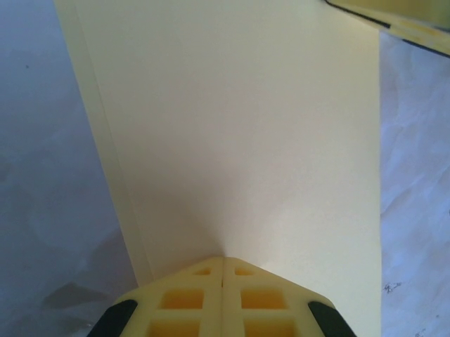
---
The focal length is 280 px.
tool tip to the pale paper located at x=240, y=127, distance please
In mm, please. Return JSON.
{"answer_mm": 49}
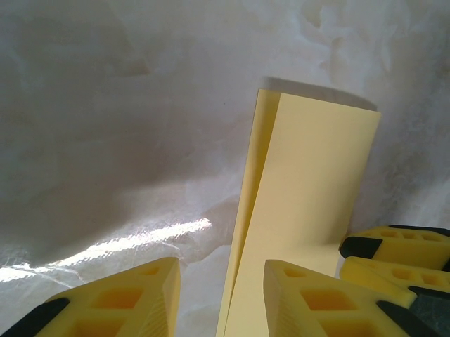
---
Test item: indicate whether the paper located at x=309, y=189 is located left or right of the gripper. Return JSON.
{"answer": "right"}
